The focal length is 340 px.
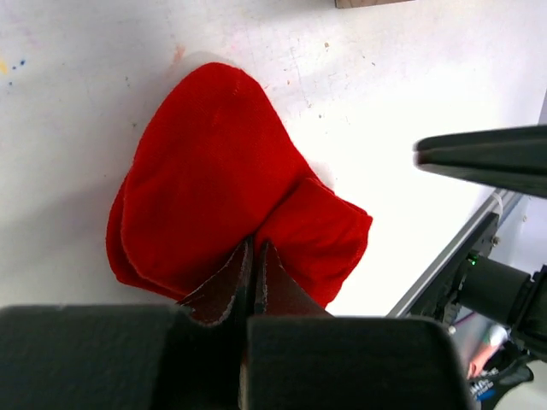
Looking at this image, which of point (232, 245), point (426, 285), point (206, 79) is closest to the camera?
point (206, 79)

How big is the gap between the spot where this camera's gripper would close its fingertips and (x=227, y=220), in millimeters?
25

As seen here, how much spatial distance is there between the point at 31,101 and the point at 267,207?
8.6 cm

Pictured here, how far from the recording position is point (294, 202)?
0.479 ft

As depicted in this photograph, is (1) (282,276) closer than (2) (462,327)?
Yes

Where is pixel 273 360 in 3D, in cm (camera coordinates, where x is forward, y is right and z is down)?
(3.1, 0.0, 1.4)

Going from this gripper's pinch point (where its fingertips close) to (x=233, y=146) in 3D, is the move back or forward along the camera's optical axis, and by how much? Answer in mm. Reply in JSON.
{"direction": "back", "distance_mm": 24}

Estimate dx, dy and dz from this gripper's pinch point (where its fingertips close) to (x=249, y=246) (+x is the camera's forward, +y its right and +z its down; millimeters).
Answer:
(-18, -3, -2)

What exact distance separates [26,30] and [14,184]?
0.039 meters

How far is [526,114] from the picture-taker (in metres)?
0.408

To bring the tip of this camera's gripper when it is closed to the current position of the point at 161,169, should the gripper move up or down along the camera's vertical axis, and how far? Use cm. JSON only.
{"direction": "up", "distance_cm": 3.0}

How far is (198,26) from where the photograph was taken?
109 millimetres

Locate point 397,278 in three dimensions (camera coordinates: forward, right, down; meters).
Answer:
(0.291, 0.110, 0.063)

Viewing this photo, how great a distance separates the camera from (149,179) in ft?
0.357

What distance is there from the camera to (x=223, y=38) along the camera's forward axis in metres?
0.116

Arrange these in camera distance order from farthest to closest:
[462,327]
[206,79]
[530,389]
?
[530,389], [462,327], [206,79]

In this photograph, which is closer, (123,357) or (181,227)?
(123,357)

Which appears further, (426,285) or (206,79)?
(426,285)

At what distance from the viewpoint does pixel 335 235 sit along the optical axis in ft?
0.507

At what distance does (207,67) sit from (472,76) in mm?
244

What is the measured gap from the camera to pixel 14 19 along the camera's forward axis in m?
0.079

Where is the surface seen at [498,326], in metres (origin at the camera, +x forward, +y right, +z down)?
(0.692, 0.474, 0.250)

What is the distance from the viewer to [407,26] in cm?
18.6

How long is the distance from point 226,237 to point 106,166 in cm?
5.1

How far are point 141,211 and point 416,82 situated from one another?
0.612 feet

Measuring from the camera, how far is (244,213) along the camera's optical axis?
0.134m

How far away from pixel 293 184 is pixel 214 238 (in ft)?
0.140
